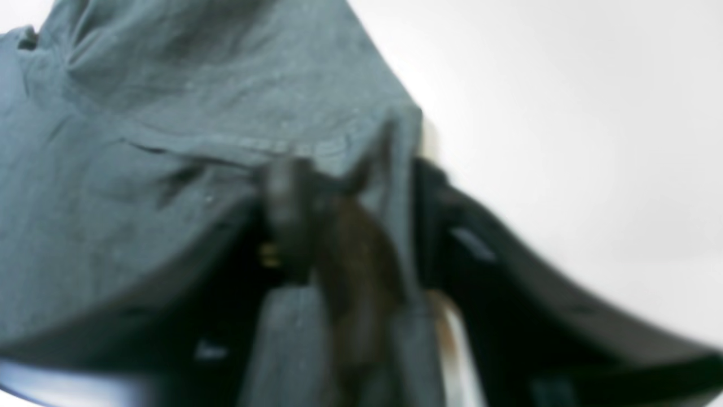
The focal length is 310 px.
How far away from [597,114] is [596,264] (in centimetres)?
5.2

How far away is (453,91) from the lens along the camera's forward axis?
0.118m

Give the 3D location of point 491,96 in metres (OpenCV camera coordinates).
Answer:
(0.048, -0.040, 0.115)

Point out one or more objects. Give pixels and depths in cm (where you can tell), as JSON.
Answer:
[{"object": "table", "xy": [564, 112], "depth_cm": 10.9}, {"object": "t-shirt", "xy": [170, 112]}]

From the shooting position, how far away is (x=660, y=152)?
0.331ft

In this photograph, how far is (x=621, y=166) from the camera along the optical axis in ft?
0.337

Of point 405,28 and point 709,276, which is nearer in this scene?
point 709,276

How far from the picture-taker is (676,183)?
9.9cm

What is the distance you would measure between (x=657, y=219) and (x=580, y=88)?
0.165 feet

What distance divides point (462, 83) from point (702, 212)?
3.44 inches

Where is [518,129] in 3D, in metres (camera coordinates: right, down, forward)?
(0.056, -0.027, 0.111)

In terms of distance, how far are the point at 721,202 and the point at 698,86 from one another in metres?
0.040

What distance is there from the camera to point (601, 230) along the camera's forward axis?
0.331ft

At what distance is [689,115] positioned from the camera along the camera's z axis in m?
0.101

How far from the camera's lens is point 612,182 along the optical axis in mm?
102

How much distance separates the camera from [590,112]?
107 mm
